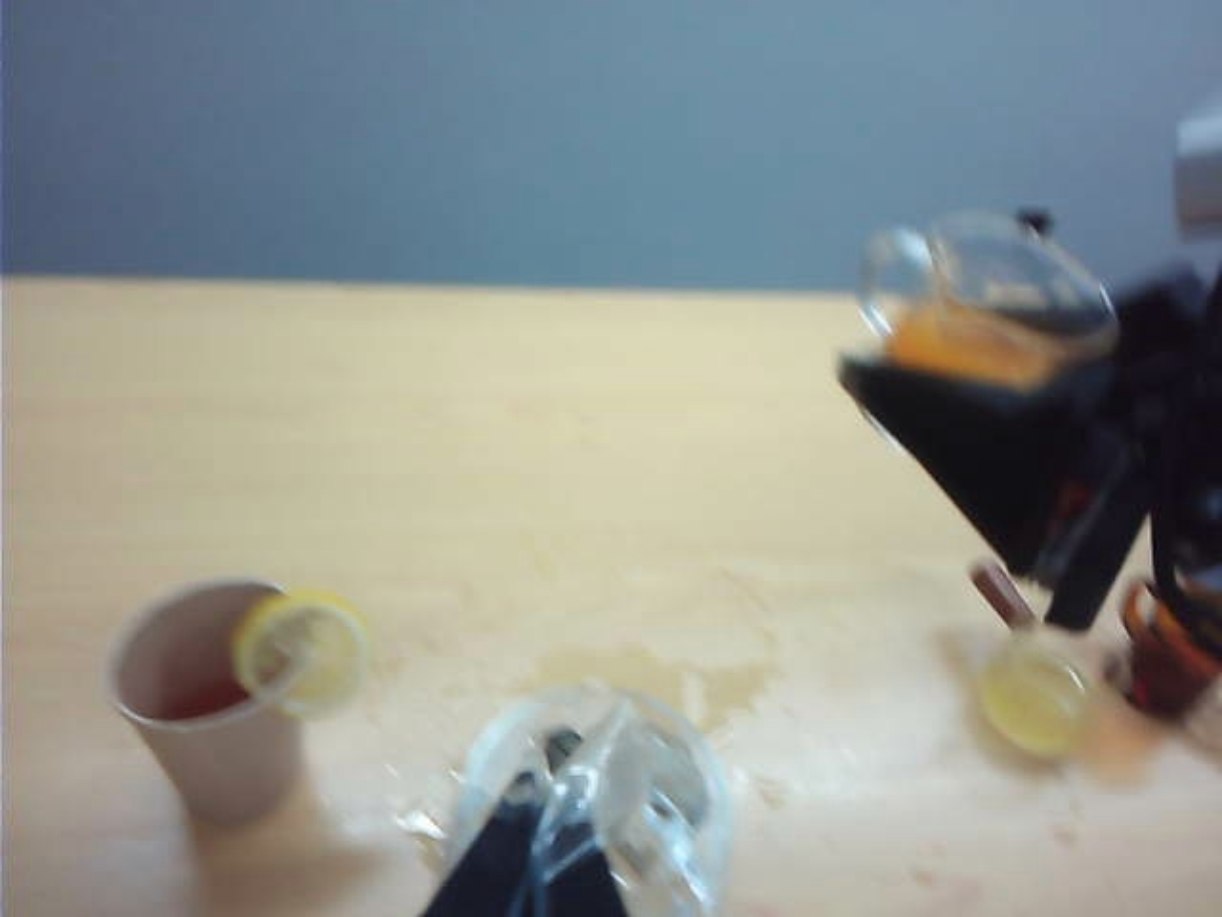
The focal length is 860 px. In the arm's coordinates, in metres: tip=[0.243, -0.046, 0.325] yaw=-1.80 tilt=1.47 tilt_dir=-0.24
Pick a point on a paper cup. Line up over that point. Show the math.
Paper cup: pixel (199, 698)
Where the gripper would land: below the image
Gap right in the image ~ -0.166 m
Gap up in the image ~ 0.200 m
Image right, in the arm's axes = (cos(yaw), sin(yaw)) = (cos(-1.80), sin(-1.80)) = (-0.227, -0.974)
Image up, in the arm's axes = (-sin(yaw), cos(yaw)) = (0.974, -0.227)
Move = gap right * image right + gap up * image up = -0.166 * (-0.227, -0.974) + 0.200 * (0.974, -0.227) = (0.232, 0.116) m
New position = tip + move = (0.243, -0.046) + (0.232, 0.116) = (0.475, 0.070) m
Distance to move = sqrt(0.232**2 + 0.116**2) = 0.259 m
Lined up to begin with (within 0.02 m)? 0.259 >= 0.02, so no
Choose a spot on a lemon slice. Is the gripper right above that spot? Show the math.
Lemon slice: pixel (300, 652)
Where the gripper would land: below the image
Gap right in the image ~ -0.110 m
Gap up in the image ~ 0.186 m
Image right, in the arm's axes = (cos(yaw), sin(yaw)) = (cos(-1.80), sin(-1.80)) = (-0.227, -0.974)
Image up, in the arm's axes = (-sin(yaw), cos(yaw)) = (0.974, -0.227)
Move = gap right * image right + gap up * image up = -0.110 * (-0.227, -0.974) + 0.186 * (0.974, -0.227) = (0.206, 0.065) m
New position = tip + move = (0.243, -0.046) + (0.206, 0.065) = (0.449, 0.019) m
Distance to move = sqrt(0.206**2 + 0.065**2) = 0.216 m
Lined up (within 0.02 m)? 0.216 >= 0.02, so no
